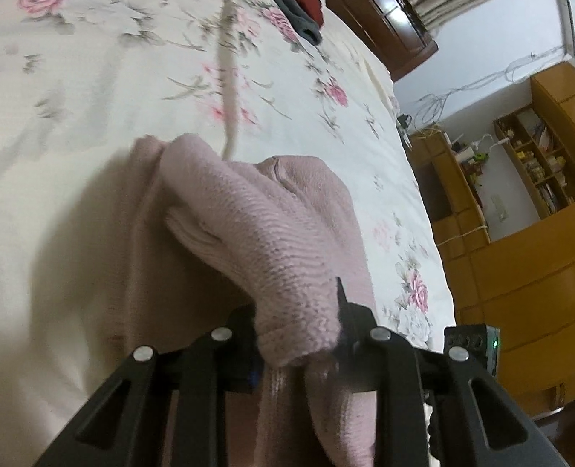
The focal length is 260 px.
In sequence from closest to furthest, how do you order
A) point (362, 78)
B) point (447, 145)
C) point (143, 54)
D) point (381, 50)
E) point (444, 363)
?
point (444, 363)
point (143, 54)
point (362, 78)
point (381, 50)
point (447, 145)

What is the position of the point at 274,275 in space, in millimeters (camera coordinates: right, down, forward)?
(-4, 14, 87)

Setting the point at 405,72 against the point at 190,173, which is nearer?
the point at 190,173

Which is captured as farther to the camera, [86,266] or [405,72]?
[405,72]

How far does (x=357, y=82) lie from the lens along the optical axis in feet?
2.880

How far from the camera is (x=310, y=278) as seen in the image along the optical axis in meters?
0.089

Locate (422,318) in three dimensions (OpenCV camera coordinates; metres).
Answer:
(0.287, 0.187, 0.490)

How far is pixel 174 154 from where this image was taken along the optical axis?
12.9 cm

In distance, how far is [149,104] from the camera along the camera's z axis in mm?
207

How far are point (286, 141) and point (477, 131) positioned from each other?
8.366 ft

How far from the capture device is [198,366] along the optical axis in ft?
0.218

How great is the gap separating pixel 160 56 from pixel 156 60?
0.013 meters

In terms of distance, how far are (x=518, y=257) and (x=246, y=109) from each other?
1.910 metres

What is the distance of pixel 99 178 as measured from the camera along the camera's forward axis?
14.9cm

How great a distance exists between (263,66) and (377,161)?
39.0cm

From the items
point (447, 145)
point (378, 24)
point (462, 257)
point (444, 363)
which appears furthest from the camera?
point (447, 145)

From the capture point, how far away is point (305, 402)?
82 mm

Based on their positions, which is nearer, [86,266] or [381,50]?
[86,266]

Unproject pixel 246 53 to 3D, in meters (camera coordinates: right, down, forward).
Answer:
(-0.079, -0.322, 0.385)

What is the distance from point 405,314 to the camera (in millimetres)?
451

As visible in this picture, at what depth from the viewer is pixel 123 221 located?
0.517 ft

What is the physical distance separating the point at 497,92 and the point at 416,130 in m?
0.965

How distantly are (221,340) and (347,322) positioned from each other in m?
0.044
